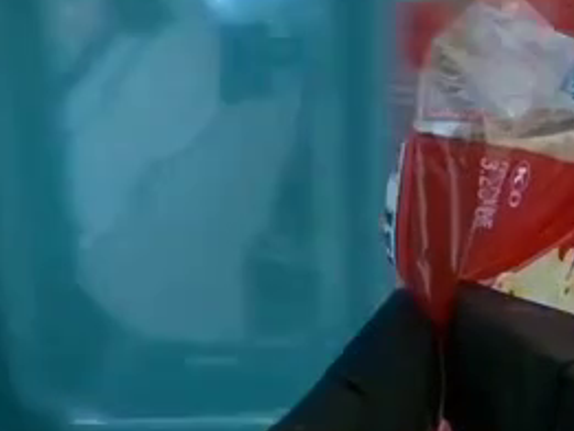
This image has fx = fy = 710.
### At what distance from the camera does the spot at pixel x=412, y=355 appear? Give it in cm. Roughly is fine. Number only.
8

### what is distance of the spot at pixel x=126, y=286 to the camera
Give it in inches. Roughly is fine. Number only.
13

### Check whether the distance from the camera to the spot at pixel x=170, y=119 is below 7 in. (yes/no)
No

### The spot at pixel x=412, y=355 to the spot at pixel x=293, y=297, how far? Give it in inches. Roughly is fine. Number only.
9

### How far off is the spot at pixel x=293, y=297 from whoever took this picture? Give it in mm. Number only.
311

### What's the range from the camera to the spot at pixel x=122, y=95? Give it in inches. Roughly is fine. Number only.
12

